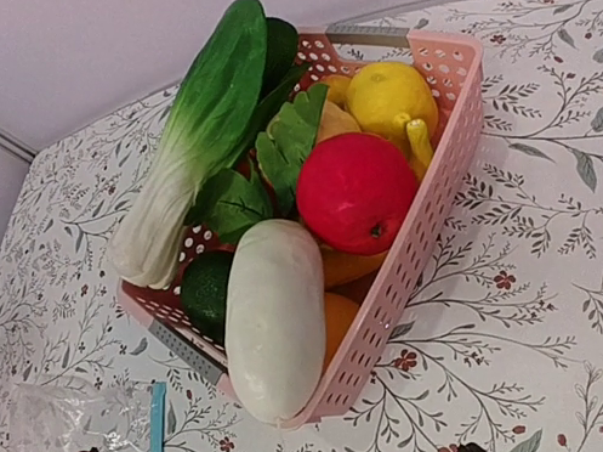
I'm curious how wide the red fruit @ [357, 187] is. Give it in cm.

Best guess: 6.8 centimetres.

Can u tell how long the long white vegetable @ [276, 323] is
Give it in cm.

I'd say 11.7 centimetres.

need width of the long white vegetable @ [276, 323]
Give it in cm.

I'd put it at 5.3 centimetres.

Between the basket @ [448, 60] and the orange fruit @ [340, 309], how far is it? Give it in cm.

I get 20.4 centimetres.

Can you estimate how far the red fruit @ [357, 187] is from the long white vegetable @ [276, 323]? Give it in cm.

roughly 8.8 centimetres

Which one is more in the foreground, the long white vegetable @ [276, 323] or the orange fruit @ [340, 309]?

The long white vegetable, by the look of it.

